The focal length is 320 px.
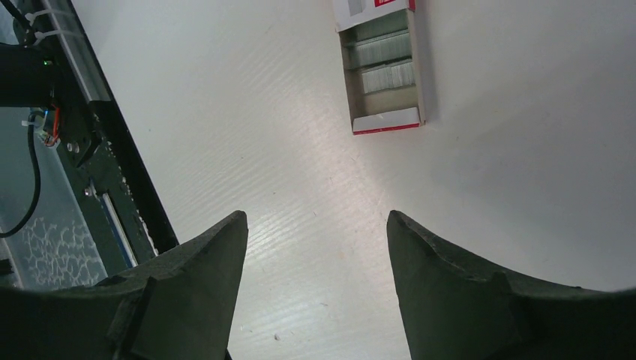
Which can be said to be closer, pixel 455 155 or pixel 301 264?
pixel 455 155

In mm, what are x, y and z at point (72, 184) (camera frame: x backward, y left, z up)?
(-394, 307, -5)

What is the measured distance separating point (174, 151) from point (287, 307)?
16.3 cm

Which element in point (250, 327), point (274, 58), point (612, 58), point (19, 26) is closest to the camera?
point (612, 58)

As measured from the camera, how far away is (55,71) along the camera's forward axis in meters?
0.346

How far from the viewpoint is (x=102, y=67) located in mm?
320

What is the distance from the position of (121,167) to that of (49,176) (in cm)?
18.9

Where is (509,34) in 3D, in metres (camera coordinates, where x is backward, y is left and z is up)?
(-0.138, -0.081, 0.063)

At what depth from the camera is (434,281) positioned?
0.090 metres

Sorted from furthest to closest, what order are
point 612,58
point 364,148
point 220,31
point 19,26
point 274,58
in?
point 19,26
point 220,31
point 274,58
point 364,148
point 612,58

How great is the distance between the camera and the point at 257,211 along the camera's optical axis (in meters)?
0.238

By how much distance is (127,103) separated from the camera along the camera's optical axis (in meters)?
0.306

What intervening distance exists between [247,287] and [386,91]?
18.6 cm

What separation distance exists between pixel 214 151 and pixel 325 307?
0.472 ft

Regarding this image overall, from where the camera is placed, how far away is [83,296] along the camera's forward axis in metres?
0.050

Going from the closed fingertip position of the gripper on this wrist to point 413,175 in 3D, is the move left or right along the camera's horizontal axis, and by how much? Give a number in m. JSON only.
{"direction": "right", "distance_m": 0.051}

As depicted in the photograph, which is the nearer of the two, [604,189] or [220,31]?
[604,189]

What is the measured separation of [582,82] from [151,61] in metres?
0.297

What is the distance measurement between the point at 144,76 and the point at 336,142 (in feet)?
0.665

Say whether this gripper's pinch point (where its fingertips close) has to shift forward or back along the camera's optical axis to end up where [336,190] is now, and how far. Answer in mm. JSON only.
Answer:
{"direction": "forward", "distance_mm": 49}

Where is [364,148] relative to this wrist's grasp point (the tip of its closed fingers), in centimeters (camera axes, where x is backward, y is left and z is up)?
(-3.4, -2.7, 3.5)

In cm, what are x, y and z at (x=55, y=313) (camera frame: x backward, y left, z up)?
(-4.4, 3.6, -1.8)

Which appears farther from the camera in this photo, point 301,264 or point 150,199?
point 150,199

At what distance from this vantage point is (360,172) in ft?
0.616

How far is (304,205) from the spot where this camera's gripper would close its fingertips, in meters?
0.065

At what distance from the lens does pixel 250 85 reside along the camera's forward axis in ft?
0.725

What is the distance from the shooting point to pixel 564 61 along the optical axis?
0.425 ft
